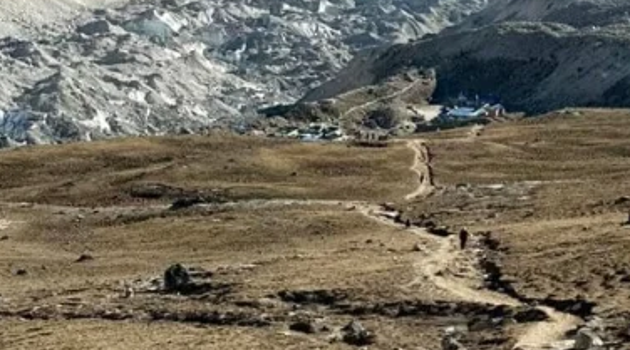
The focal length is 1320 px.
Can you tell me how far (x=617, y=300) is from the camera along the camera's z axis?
39.2 meters

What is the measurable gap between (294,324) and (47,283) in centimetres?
1597

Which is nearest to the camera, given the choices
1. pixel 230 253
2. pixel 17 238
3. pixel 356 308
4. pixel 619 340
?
pixel 619 340

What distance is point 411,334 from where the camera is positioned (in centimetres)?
3753

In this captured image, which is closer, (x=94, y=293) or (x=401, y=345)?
(x=401, y=345)

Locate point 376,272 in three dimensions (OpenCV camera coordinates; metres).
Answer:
(2.10, 3.41, 47.10)

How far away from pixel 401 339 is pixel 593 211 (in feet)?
85.4

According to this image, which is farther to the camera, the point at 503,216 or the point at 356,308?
the point at 503,216

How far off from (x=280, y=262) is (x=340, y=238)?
25.4 feet

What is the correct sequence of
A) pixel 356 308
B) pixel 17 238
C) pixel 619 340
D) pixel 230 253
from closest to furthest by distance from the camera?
pixel 619 340 → pixel 356 308 → pixel 230 253 → pixel 17 238

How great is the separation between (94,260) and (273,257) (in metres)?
9.25

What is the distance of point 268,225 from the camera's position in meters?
64.7

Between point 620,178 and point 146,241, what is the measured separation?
89.6 feet

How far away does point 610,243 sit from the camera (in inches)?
1891

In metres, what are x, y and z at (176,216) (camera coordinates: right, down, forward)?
(-7.37, 2.25, 70.39)

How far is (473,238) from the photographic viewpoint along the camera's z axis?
183 feet

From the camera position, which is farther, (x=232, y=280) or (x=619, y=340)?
(x=232, y=280)

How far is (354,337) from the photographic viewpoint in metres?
36.7

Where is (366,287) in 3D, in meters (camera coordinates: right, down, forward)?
(1.64, 3.69, 44.10)

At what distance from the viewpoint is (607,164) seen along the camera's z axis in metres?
81.6

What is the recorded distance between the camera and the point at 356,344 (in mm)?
36409

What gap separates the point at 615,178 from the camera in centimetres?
7510

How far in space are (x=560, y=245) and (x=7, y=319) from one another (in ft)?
67.4
